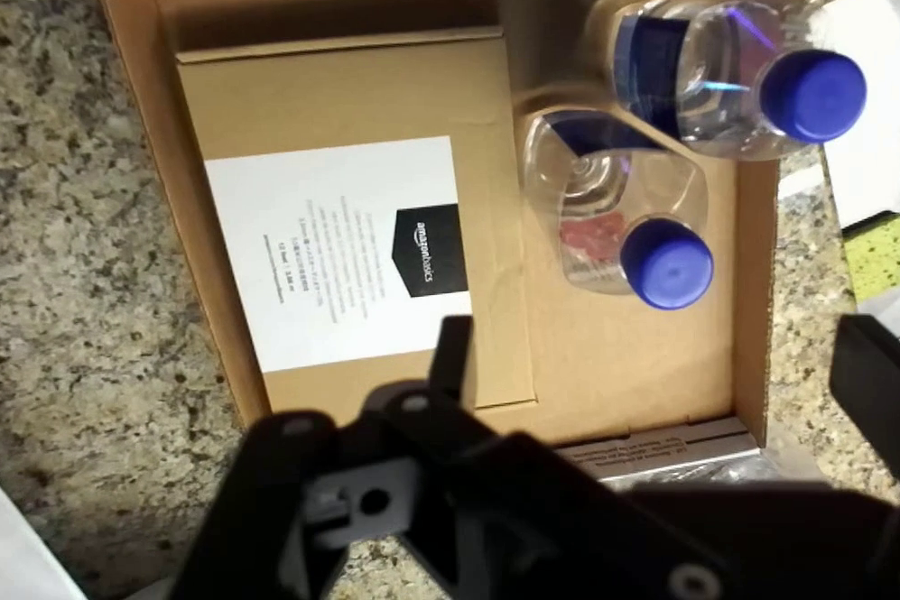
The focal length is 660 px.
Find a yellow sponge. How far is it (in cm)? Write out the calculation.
Pixel: (877, 257)
Edge pixels: (870, 217), (889, 291)
Size in the image = √((889 - 870)² + (291 - 217)²) = 76 px
Physical size ≈ 7.5 cm
Depth = focal length · physical size / size in the image = 660 · 7.5 / 76 = 65.1 cm
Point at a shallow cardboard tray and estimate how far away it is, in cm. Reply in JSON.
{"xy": [752, 310], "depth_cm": 43.2}
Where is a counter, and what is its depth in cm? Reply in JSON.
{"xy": [44, 176], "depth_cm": 36.1}
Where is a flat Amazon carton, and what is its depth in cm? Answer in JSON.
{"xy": [495, 176], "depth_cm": 36.8}
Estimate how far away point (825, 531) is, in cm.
8.8
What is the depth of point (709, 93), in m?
0.256
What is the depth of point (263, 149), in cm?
34.4
